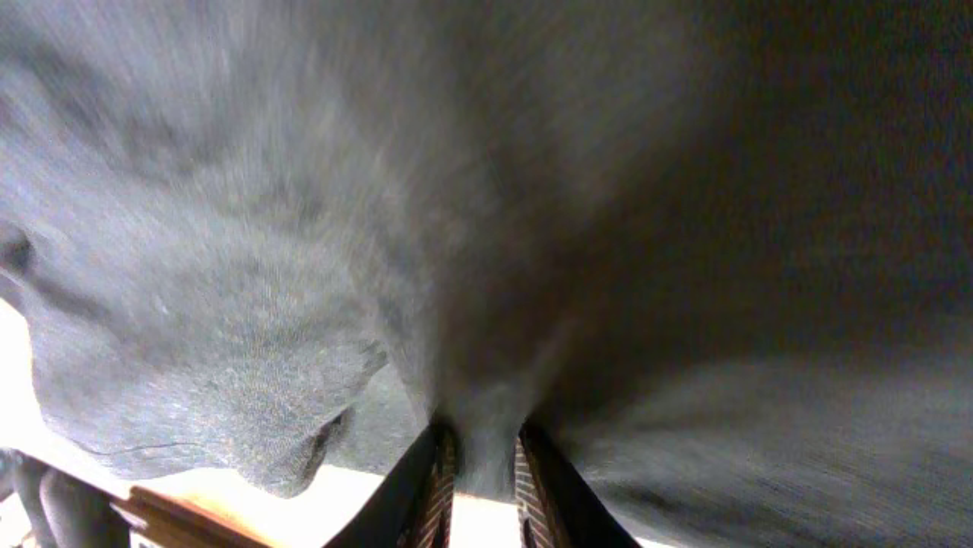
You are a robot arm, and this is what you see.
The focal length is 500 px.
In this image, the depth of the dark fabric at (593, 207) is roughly 0.078 m.
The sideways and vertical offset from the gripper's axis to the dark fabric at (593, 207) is 0.018 m to the right and 0.048 m up.
